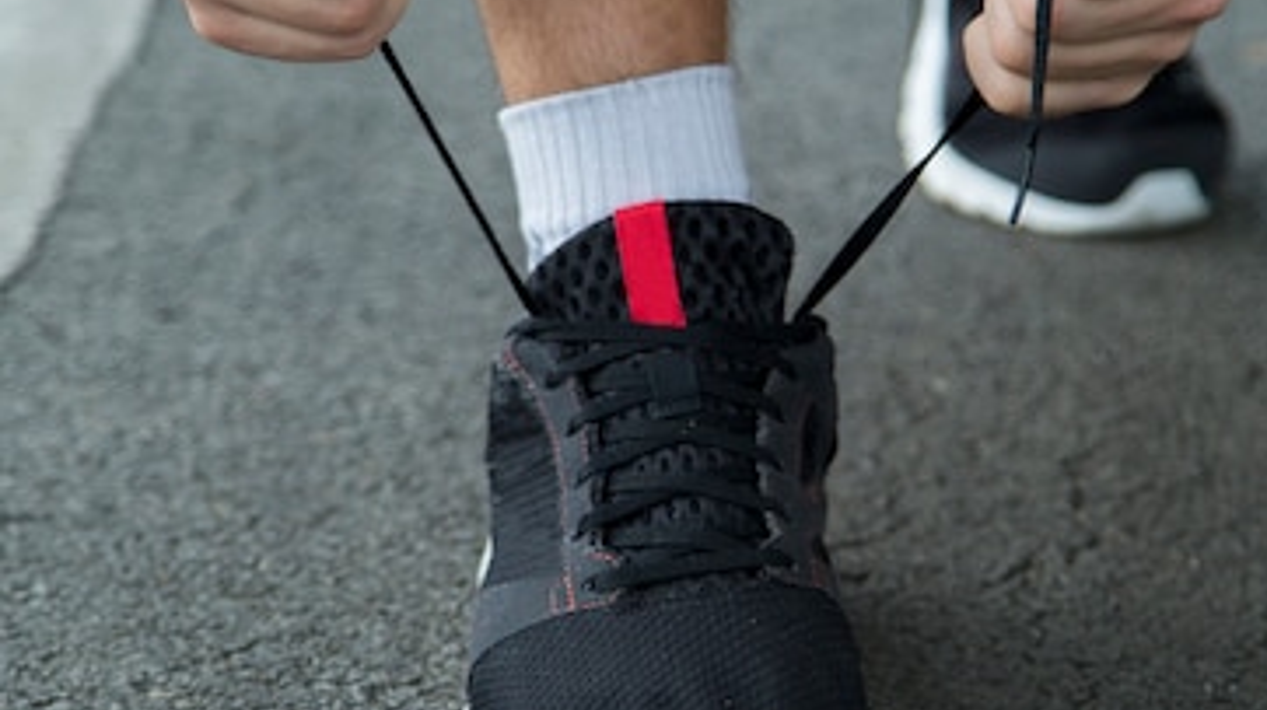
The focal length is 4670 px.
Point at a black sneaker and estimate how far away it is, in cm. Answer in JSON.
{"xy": [666, 568], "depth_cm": 127.8}
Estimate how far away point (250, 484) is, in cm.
149.3
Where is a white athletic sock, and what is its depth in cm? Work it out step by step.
Position in the image: (621, 152)
Edge pixels: (516, 180), (736, 120)
Span in the image = √((736 − 516)² + (180 − 120)²) = 228 px
Actual span ≈ 6.3 cm
Distance from the camera = focal length × actual span / span in the image = 4670 × 6.3 / 228 = 129.0 cm
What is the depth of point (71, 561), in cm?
143.4
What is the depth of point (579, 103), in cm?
129.0
